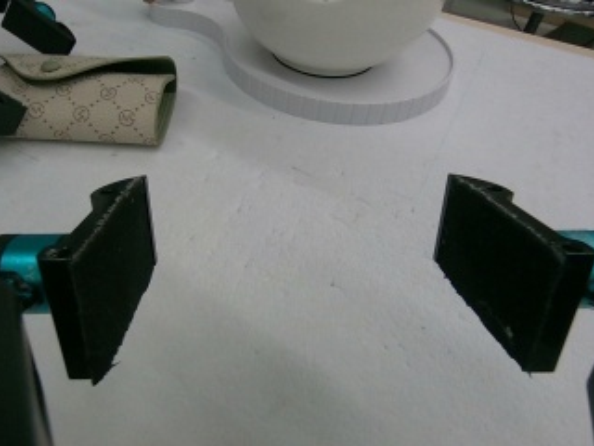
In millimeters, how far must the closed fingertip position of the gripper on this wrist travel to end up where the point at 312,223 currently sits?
84

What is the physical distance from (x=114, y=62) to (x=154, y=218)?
0.329ft

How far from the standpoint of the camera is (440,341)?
16.3 centimetres

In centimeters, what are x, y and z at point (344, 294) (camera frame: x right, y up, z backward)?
(1.9, -3.0, -17.2)

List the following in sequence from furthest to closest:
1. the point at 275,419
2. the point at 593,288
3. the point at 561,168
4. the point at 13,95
1. the point at 561,168
2. the point at 13,95
3. the point at 275,419
4. the point at 593,288

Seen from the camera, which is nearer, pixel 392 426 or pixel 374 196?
pixel 392 426

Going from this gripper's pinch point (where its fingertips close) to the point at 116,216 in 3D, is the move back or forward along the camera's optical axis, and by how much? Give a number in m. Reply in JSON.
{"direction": "back", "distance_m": 0.025}

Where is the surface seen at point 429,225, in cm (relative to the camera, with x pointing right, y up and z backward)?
(6.5, -0.1, -20.4)

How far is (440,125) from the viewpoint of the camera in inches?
10.43

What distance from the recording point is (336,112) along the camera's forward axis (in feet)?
0.821

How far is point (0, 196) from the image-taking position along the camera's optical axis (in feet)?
0.603

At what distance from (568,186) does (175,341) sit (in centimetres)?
22.5

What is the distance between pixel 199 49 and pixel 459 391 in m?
0.278

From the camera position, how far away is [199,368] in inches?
5.63

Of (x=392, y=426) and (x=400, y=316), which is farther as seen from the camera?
(x=400, y=316)

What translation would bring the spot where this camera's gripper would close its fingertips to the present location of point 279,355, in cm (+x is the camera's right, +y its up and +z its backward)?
(-0.6, -4.3, -3.8)

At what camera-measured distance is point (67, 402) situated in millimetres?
129

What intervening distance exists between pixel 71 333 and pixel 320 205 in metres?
0.148

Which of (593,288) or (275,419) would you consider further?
(275,419)

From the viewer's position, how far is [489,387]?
0.151 meters

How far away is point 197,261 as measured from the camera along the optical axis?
6.86 inches

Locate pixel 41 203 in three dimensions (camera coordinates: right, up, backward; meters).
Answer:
(-0.123, 0.009, -0.184)

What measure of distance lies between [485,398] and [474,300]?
0.067 meters

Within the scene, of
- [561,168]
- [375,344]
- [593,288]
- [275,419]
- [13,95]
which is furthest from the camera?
[561,168]

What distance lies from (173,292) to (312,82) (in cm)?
16.4

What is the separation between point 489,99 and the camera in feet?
0.964

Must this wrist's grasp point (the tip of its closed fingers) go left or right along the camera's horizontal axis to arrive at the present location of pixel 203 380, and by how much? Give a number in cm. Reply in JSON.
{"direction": "left", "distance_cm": 3.2}
